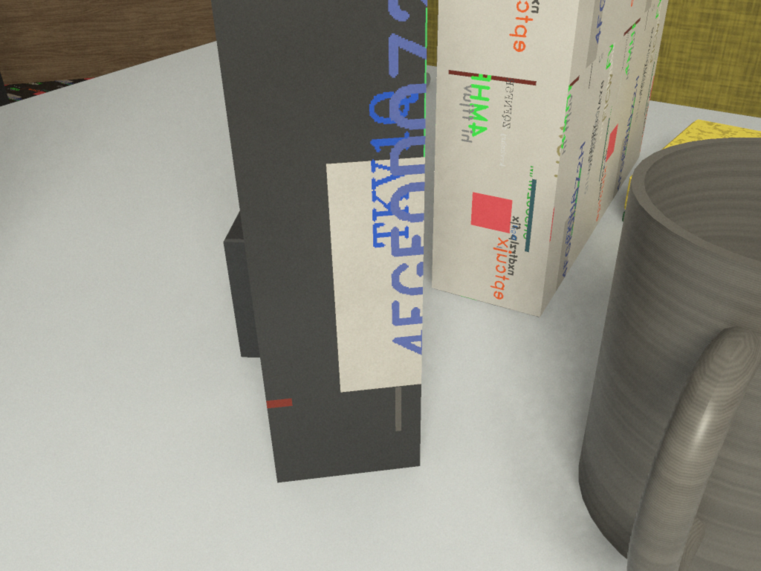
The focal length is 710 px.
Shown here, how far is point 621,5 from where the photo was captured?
0.938 ft

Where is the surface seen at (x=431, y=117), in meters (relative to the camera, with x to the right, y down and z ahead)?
(0.036, -0.119, 0.505)

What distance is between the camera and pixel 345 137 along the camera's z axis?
16.5 centimetres

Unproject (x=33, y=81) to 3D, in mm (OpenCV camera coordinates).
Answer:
(-1470, -863, 3025)

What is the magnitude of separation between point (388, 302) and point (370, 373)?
0.024 metres

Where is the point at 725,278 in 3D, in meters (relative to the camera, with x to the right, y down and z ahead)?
(0.069, -0.001, 0.144)

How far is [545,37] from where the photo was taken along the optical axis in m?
0.239

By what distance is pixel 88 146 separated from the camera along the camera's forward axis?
46.9 cm

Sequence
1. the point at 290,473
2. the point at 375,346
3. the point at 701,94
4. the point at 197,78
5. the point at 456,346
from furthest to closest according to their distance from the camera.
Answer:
the point at 701,94
the point at 197,78
the point at 456,346
the point at 290,473
the point at 375,346

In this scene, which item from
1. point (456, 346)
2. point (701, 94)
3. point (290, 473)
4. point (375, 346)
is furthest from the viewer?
point (701, 94)

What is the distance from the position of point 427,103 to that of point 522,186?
278mm

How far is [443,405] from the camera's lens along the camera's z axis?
0.825 feet

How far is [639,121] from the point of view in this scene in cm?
40.1

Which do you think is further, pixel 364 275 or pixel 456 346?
pixel 456 346

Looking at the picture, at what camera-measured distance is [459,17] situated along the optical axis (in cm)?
25.0

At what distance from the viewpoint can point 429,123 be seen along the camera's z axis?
0.493 meters

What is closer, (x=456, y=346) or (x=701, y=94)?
(x=456, y=346)

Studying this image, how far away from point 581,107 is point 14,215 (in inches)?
11.73

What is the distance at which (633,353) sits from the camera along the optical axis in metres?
0.173

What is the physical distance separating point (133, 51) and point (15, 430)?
3139mm

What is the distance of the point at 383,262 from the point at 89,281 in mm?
194

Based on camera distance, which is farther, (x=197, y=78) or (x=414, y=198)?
(x=197, y=78)

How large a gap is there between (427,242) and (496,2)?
5.26 inches
